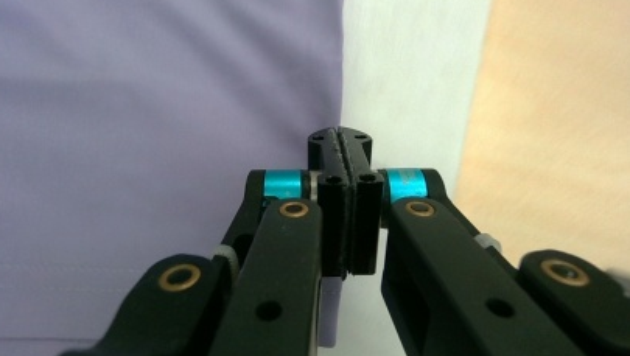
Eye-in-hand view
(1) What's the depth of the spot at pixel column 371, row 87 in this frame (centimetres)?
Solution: 14.1 centimetres
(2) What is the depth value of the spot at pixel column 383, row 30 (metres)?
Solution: 0.153 metres
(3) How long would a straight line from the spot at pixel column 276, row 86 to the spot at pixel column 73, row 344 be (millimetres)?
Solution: 113 millimetres
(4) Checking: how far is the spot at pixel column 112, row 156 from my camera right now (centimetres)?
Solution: 12.4 centimetres
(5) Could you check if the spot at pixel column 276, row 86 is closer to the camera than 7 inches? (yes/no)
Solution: yes
